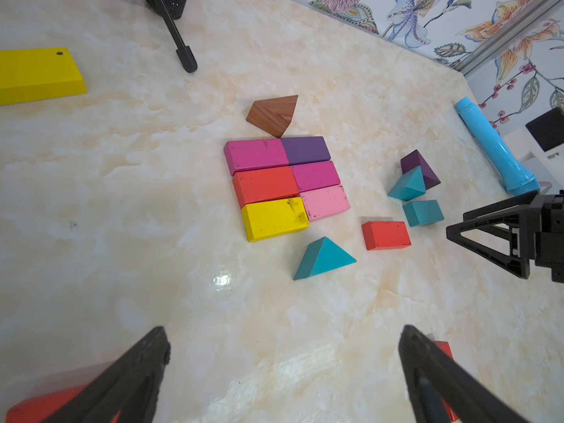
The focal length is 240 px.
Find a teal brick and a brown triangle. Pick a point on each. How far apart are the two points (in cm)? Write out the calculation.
Teal brick: pixel (407, 190), depth ~ 31.0 cm
Brown triangle: pixel (271, 113), depth ~ 24.3 cm
Difference in the image plane ~ 18.7 cm
Depth difference = 31.0 - 24.3 = 6.7 cm
Straight-line distance = sqrt(difference in the image plane**2 + depth difference**2) = sqrt(18.7**2 + 6.7**2) = 19.9 cm
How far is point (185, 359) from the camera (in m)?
0.165
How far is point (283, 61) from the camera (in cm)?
32.2
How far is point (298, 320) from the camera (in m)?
0.210
